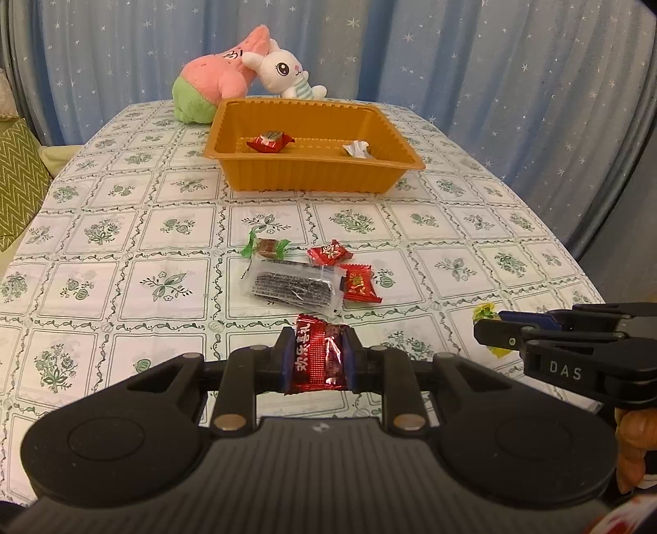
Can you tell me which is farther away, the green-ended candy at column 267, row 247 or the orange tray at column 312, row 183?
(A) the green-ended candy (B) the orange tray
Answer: (B)
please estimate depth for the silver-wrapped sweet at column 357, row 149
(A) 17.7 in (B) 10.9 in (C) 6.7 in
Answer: (A)
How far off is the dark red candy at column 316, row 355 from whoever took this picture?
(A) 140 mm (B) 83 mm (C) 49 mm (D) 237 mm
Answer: (A)
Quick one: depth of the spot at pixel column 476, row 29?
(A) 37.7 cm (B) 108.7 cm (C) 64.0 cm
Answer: (C)
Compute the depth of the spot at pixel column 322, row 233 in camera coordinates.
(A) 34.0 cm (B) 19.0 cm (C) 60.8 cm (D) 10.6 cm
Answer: (A)
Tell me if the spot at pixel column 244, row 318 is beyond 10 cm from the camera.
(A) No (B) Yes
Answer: (B)
